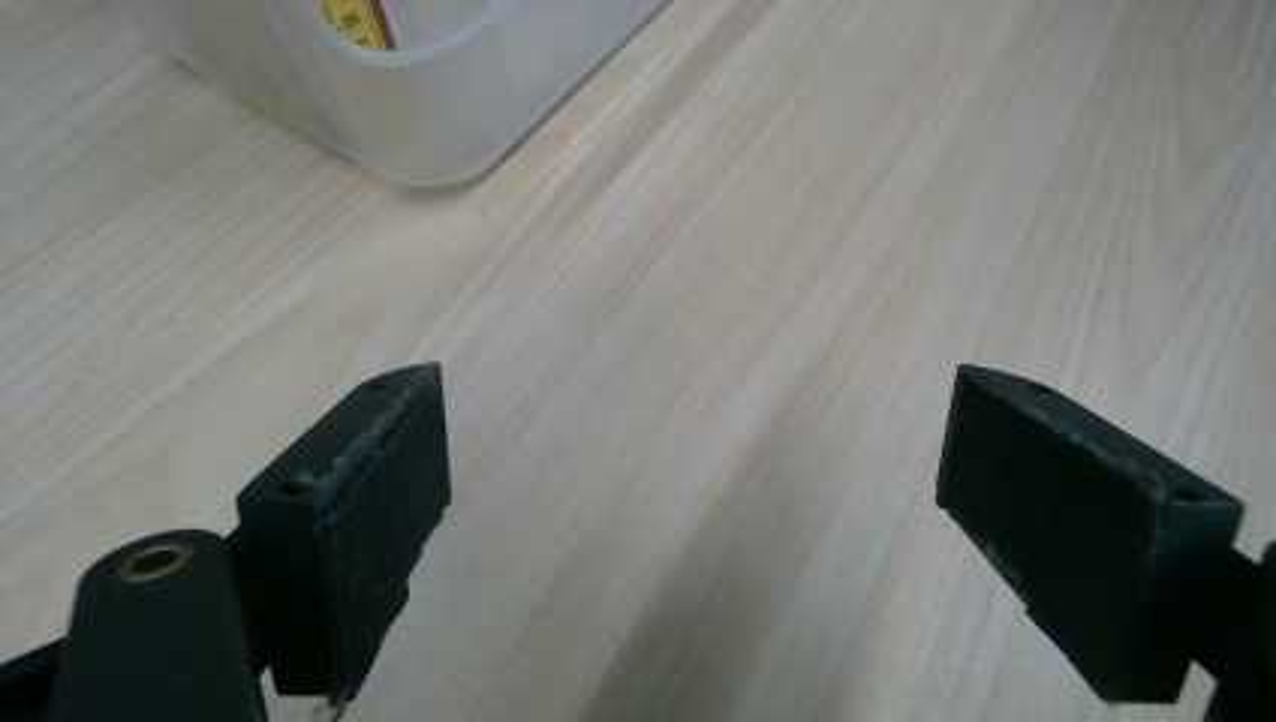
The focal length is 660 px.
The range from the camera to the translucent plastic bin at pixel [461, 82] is 14.7 cm.
